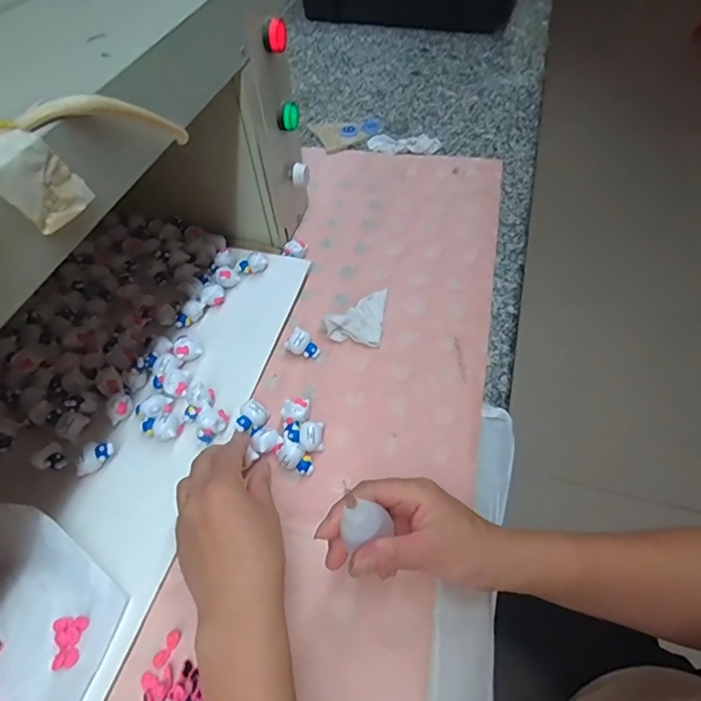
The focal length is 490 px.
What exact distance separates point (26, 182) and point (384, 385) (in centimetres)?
32.3

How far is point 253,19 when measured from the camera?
1.498ft

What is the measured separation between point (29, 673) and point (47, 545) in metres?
0.08

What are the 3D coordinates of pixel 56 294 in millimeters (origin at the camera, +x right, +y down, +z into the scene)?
(-329, -63, 544)

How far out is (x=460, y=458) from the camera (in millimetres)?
423

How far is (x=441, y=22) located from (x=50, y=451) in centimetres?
117.7

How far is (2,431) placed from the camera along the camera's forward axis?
0.44 metres

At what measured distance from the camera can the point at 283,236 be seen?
601mm

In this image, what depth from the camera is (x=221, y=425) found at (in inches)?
17.21

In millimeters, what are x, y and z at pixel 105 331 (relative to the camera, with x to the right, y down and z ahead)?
(-252, -19, 499)

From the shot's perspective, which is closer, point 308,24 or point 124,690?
point 124,690

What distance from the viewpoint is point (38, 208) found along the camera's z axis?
259 millimetres

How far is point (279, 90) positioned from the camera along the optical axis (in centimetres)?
52.1

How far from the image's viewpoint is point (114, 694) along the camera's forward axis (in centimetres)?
33.0

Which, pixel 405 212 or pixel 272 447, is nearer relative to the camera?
pixel 272 447

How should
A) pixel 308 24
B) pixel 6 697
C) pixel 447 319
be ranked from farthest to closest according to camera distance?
1. pixel 308 24
2. pixel 447 319
3. pixel 6 697

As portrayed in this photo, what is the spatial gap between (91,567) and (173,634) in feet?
0.26

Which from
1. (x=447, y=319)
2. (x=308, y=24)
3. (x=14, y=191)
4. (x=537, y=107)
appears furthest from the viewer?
(x=308, y=24)

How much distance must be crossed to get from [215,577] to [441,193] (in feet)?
1.81

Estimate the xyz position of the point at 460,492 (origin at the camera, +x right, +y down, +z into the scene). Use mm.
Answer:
(91, 118, 403)

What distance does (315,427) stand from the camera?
1.414 feet

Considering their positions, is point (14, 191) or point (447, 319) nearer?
point (14, 191)

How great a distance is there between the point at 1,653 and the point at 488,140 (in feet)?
2.70
